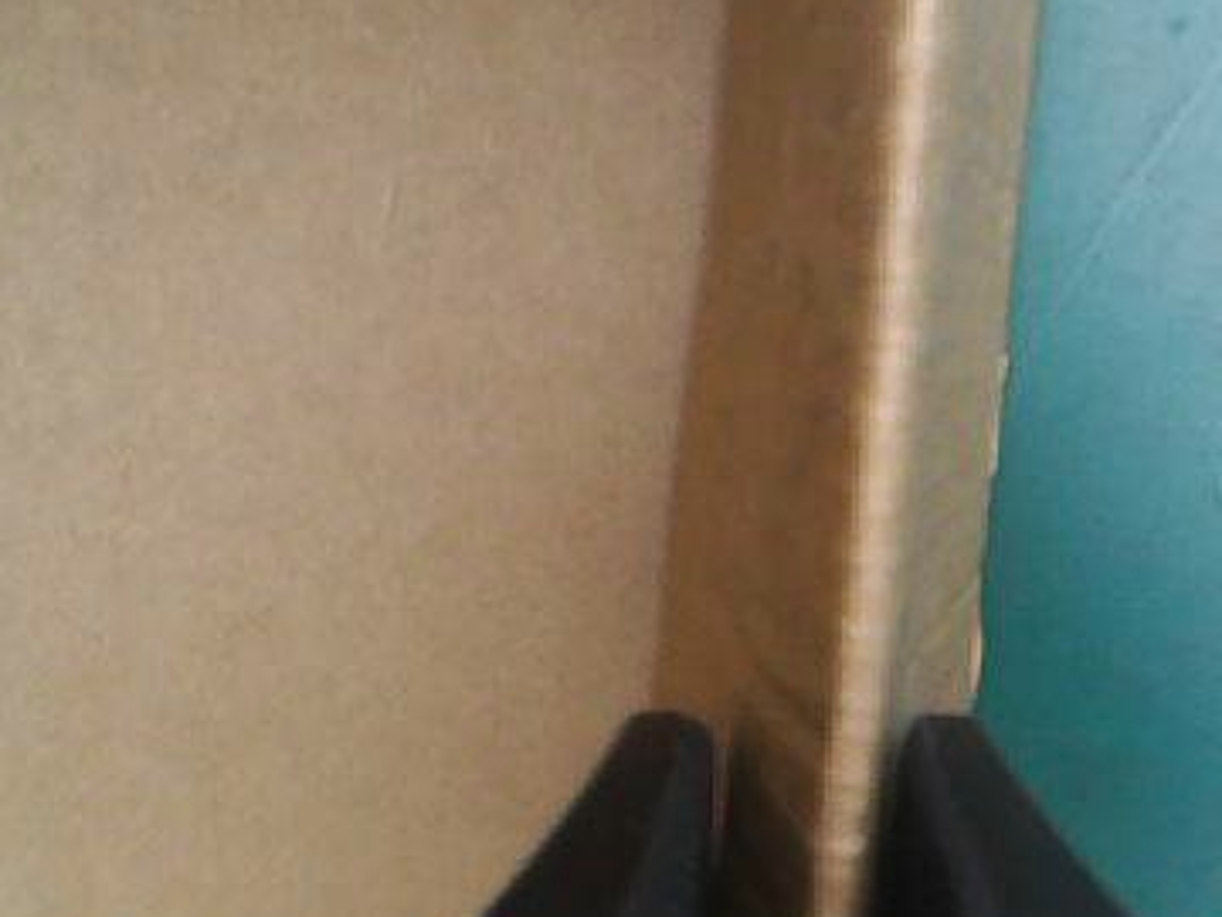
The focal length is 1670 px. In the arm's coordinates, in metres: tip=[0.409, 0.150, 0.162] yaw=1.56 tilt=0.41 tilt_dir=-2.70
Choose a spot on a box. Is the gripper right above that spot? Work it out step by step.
Box: pixel (361, 154)
Where the gripper would land: (802, 837)
Offset right in the picture: about -0.063 m
Offset up in the picture: about 0.059 m
Picture right, in the arm's axes = (cos(yaw), sin(yaw)) = (cos(1.56), sin(1.56)) = (0.011, 1.000)
Picture up, in the arm's axes = (-sin(yaw), cos(yaw)) = (-1.000, 0.011)
Move = offset right * picture right + offset up * picture up = -0.063 * (0.011, 1.000) + 0.059 * (-1.000, 0.011) = (-0.060, -0.062) m
Goal = tip + move = (0.409, 0.150) + (-0.060, -0.062) = (0.349, 0.088) m
Distance to move = sqrt((-0.060)^2 + (-0.062)^2) = 0.086 m
Lined up (within 0.02 m)? 0.086 >= 0.02, so no
